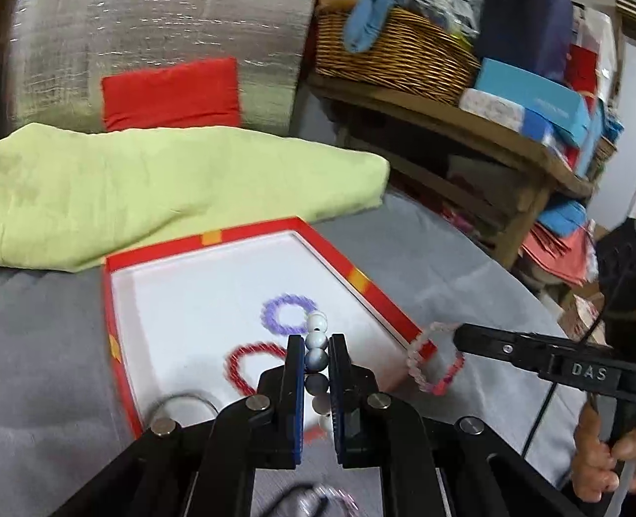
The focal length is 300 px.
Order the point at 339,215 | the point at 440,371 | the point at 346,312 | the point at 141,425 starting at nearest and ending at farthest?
the point at 141,425 < the point at 440,371 < the point at 346,312 < the point at 339,215

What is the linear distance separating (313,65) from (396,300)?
0.90 m

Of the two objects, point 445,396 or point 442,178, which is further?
point 442,178

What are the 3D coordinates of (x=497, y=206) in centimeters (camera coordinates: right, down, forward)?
(52.2, -15.4, 76.1)

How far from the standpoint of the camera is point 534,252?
95.1 centimetres

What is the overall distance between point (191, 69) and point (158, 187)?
22.60 inches

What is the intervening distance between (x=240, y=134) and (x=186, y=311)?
36.7 cm

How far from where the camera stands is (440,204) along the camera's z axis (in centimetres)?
91.7

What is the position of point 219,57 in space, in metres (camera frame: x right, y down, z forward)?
(-0.294, -0.616, 0.740)

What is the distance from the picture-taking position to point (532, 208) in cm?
58.6

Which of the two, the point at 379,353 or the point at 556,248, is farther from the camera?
the point at 556,248

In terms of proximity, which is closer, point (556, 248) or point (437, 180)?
point (437, 180)

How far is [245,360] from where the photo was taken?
249 mm

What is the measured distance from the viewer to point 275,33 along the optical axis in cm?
75.1

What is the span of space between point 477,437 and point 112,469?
92 millimetres

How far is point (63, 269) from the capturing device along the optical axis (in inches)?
10.93

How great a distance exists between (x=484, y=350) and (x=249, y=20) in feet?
3.27

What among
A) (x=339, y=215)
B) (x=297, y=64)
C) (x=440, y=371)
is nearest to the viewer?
(x=440, y=371)

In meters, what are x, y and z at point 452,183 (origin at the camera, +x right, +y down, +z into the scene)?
(0.428, -0.240, 0.879)

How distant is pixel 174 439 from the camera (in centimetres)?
6.1

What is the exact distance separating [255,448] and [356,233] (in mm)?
444

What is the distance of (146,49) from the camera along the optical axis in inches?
23.92

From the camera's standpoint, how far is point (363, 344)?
292 mm
